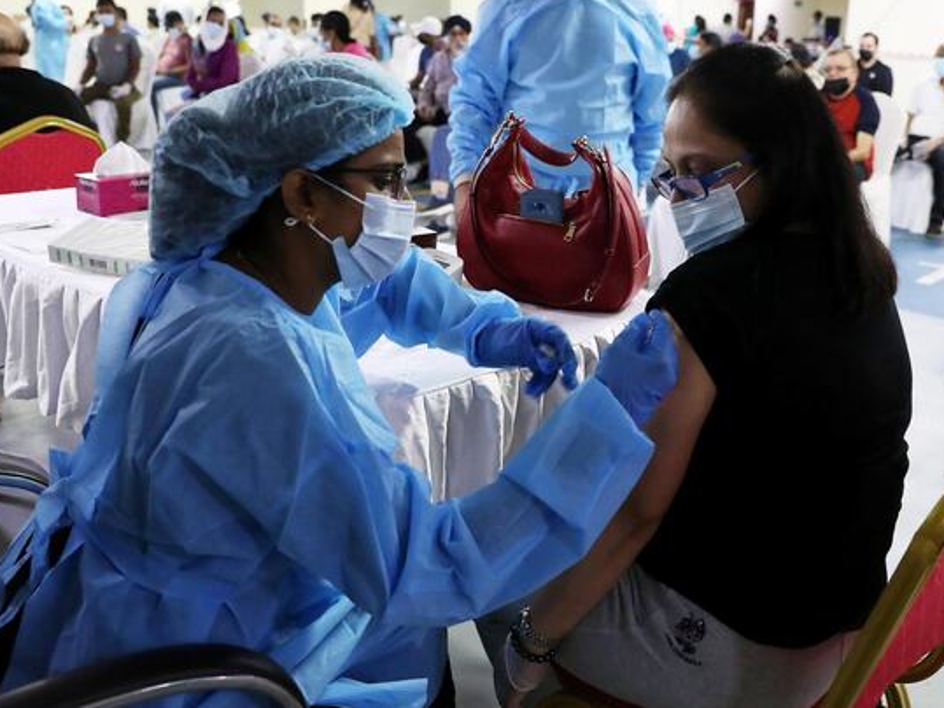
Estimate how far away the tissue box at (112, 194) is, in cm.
228.1
